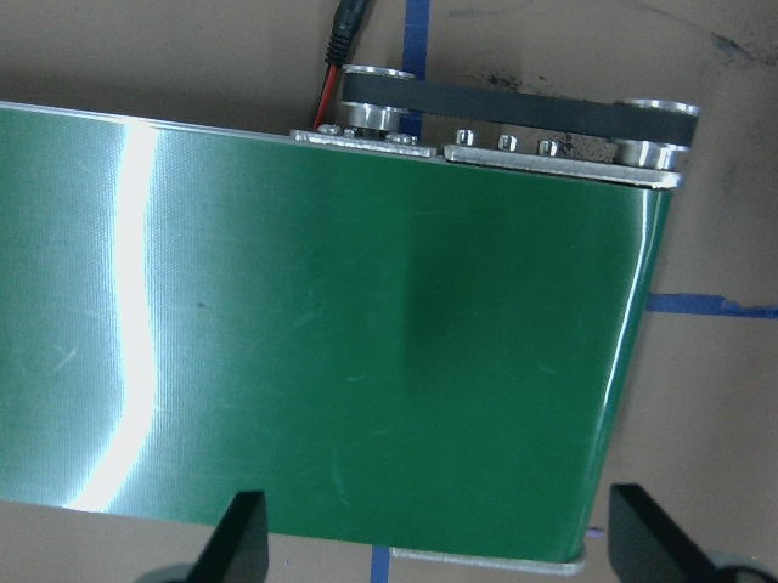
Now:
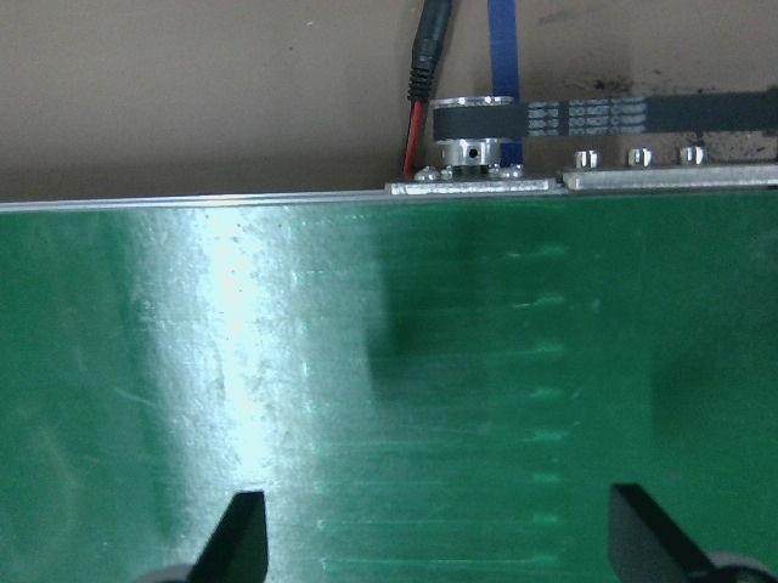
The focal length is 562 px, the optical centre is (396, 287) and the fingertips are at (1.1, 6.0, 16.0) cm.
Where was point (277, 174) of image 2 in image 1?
[193, 108]
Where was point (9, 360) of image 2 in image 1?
out of view
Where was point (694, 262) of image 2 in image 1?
[538, 235]
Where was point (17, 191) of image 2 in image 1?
out of view
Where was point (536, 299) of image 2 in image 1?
[413, 250]
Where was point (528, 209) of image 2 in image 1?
[410, 170]
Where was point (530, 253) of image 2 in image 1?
[409, 207]
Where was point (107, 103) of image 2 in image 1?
[31, 13]
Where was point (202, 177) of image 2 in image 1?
[119, 99]
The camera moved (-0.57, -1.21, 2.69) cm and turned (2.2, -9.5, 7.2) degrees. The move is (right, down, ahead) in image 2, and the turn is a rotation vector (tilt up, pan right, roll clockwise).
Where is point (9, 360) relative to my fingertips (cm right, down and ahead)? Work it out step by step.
Match in image 1: out of view, so can't triangulate
Estimated depth ≈ 20.0 cm
Right of the camera = (x - centre x) × depth / focal length = (9 - 396) × 20.0 / 562 = -13.8 cm
Down from the camera = (y - centre y) × depth / focal length = (360 - 287) × 20.0 / 562 = 2.6 cm
Offset = (right, down, depth) - fingertips = (-13.8, 2.6, 20.0) - (1.1, 6.0, 16.0) = (-14.9, -3.4, 4.0) cm
Between the fingers? no
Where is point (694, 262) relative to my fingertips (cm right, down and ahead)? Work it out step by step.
Match in image 1: (538, 235)
Lens distortion: small
With the camera's turn undone = (538, 235) rotated by (-2.2, 9.5, -7.2) degrees = (635, 230)
Shift in x = 635 - 694 = -59 px
Pixels from centre = 635 - 396 = 239 px
Depth = (focal length × move right - pixels from centre × move ahead) / shift = (562 × (-0.57) - 239 × 2.69) / (-59) = (-320.34 - 642.91) / (-59) = -963.25 / (-59) = 16.3 cm
Right of the camera = (x - centre x) × depth / focal length = (694 - 396) × 16.3 / 562 = 8.6 cm
Down from the camera = (y - centre y) × depth / focal length = (262 - 287) × 16.3 / 562 = -0.7 cm
Offset = (right, down, depth) - fingertips = (8.6, -0.7, 16.3) - (1.1, 6.0, 16.0) = (7.5, -6.7, 0.3) cm
Between the fingers? no
